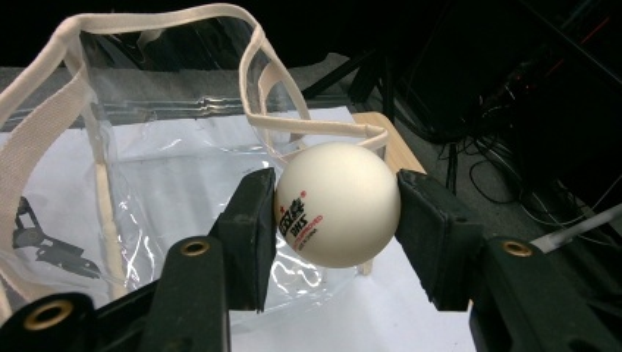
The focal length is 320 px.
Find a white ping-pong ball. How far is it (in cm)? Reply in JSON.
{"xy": [338, 204], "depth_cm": 8.2}
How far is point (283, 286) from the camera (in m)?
0.329
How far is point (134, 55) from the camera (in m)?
0.237
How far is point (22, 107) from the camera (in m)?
0.178
